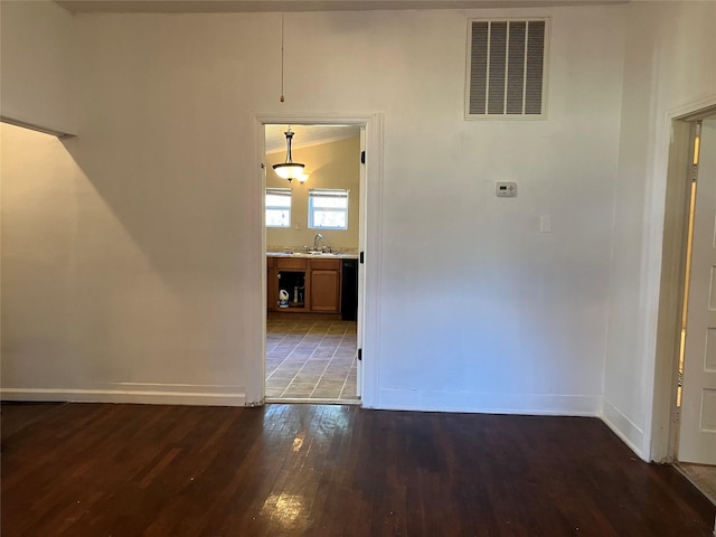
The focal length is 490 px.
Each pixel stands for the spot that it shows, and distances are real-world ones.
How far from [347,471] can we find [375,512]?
1.33 feet

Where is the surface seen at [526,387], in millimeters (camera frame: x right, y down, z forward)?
(1216, 860, 3514)

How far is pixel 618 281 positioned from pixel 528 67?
1.58 meters

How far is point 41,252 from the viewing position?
3.62 m

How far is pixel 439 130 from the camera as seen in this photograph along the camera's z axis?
3.41 metres

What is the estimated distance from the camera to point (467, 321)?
11.5 feet

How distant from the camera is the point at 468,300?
350 centimetres

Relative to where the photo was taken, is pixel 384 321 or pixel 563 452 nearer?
pixel 563 452

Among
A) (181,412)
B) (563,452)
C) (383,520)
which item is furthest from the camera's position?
(181,412)

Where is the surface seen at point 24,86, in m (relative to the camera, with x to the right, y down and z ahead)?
(-2.10, -1.15, 3.07)

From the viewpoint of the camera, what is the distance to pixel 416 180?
3447mm

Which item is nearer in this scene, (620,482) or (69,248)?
(620,482)

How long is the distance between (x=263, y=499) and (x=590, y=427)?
7.32ft

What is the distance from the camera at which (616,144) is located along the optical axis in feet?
10.9

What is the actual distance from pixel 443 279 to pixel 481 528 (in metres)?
1.69

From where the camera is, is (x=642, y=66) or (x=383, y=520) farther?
(x=642, y=66)

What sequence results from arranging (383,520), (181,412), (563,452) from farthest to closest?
(181,412), (563,452), (383,520)

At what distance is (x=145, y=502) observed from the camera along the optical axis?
2377 mm

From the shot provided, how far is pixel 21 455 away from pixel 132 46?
277 centimetres

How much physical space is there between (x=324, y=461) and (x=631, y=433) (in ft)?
6.30

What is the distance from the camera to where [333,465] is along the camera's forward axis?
108 inches

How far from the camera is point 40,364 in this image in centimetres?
368

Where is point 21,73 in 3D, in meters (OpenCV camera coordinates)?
(-2.10, -1.22, 3.04)
